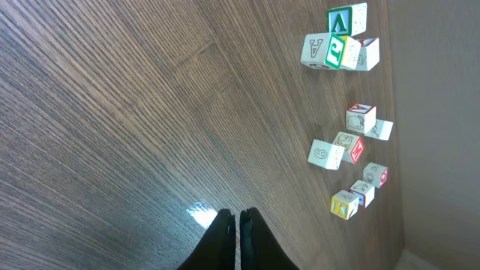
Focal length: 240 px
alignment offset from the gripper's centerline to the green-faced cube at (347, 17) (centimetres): 11 right, 7 up
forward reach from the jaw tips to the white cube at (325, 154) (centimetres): 18
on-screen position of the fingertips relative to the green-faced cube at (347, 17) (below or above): below
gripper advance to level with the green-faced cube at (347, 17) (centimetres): 21
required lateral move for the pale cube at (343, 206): right
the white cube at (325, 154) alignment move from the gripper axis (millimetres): 103 right, 77 down
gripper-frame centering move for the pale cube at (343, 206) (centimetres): 16 right, 19 down
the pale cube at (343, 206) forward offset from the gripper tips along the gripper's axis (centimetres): 21
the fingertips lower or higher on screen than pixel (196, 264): higher
